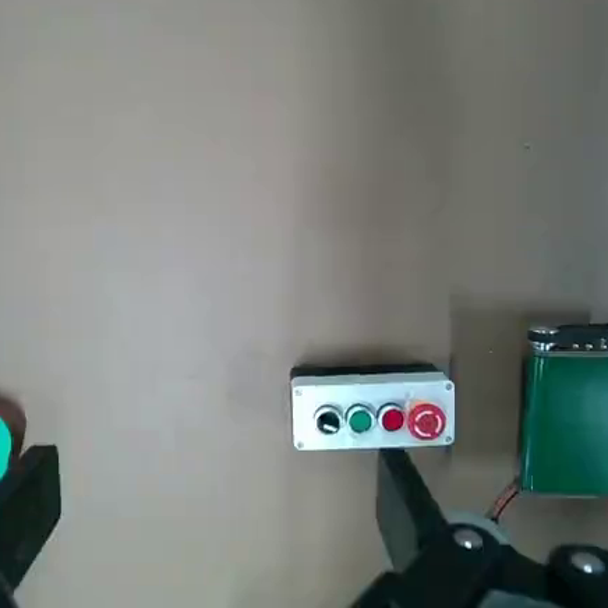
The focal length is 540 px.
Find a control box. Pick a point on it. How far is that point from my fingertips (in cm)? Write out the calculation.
Where the fingertips would meet: at (221, 456), depth ≈ 15.6 cm
Control box: at (395, 406), depth ≈ 55.9 cm
Forward = object depth - fingertip depth = 55.9 - 15.6 = 40.3 cm
Right of the fingertips ≈ 15.8 cm
Down from the fingertips ≈ 7.9 cm
Total distance = √(forward² + right² + down²) = √(40.3² + 15.8² + 7.9²) = 44.0 cm
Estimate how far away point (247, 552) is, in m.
0.666
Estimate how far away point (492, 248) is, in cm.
60.8
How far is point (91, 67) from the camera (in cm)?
59.6
